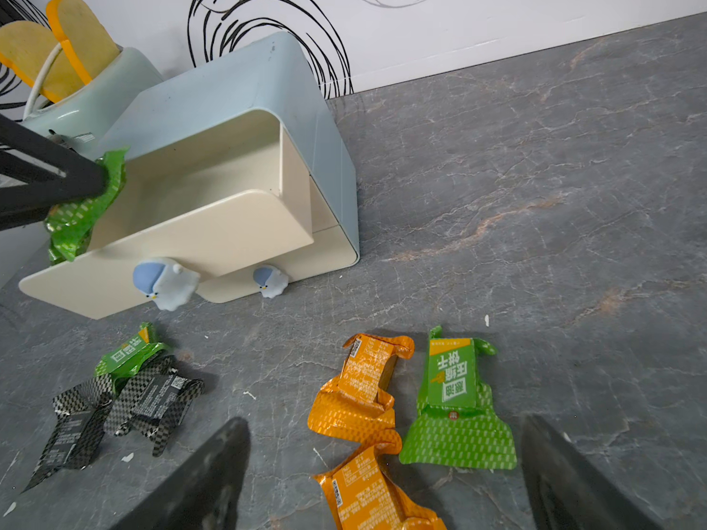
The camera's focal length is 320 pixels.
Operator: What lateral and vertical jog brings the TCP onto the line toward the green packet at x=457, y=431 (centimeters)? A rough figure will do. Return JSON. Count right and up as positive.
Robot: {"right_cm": 4, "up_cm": -10}
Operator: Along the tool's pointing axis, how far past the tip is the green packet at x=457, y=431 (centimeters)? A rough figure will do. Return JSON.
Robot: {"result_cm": 7}
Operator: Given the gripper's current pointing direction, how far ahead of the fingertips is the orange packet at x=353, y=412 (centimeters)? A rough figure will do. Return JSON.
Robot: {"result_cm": 9}
